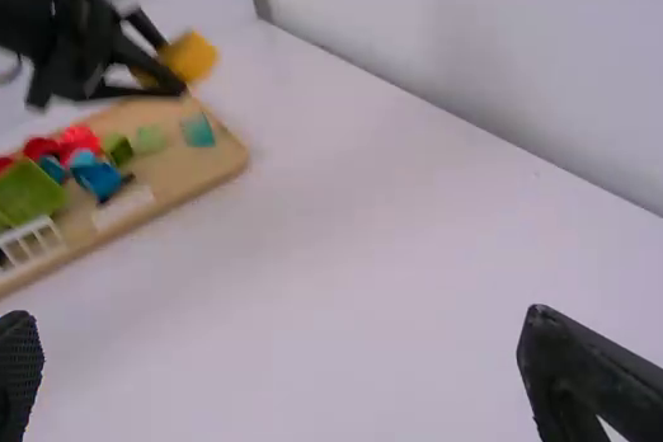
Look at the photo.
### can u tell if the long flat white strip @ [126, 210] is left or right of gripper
left

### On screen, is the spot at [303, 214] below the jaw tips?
no

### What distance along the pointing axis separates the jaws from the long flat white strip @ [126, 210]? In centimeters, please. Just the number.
36.2

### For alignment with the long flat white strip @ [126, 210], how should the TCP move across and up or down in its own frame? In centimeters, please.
left: 15.4, down: 20.2

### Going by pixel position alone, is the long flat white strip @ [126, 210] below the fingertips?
no

